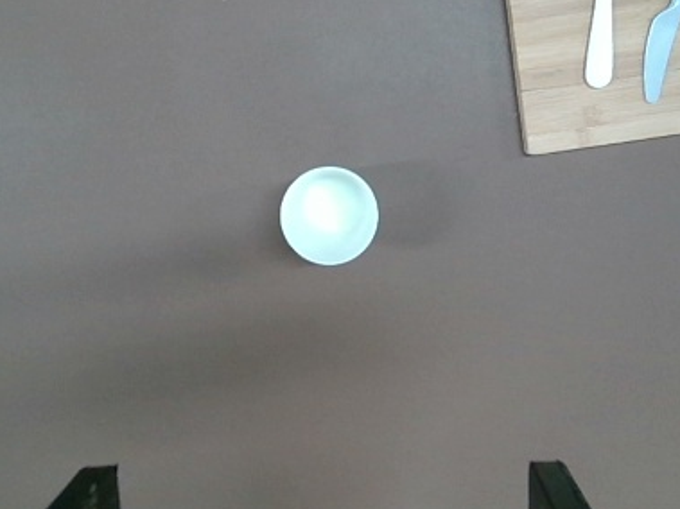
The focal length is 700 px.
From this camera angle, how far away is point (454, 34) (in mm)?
582

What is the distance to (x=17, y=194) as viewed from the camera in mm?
628

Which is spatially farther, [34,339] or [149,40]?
[34,339]

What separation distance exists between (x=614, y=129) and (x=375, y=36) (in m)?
0.219

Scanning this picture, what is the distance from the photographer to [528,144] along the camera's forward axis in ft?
1.920

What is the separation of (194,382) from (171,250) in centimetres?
12.5

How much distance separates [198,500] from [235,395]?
11.2 centimetres

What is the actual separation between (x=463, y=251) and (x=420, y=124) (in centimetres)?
11.9

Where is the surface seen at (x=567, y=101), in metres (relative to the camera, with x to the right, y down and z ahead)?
(0.194, -0.130, 0.576)

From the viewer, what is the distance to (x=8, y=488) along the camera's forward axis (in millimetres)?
680

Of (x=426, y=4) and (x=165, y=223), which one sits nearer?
(x=426, y=4)

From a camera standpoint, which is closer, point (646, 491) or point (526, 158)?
point (526, 158)

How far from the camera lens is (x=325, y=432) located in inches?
25.76

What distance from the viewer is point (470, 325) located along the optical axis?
62.8 centimetres

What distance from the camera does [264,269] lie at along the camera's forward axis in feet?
2.064

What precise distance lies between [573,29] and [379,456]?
418mm

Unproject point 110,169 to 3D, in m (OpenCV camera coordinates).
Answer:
(-0.202, -0.076, 0.619)

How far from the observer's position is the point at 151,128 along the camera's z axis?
61.1 cm

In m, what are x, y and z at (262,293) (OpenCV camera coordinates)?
(-0.069, 0.034, 0.633)

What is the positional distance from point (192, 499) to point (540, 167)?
44.6cm

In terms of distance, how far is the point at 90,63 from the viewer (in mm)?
603
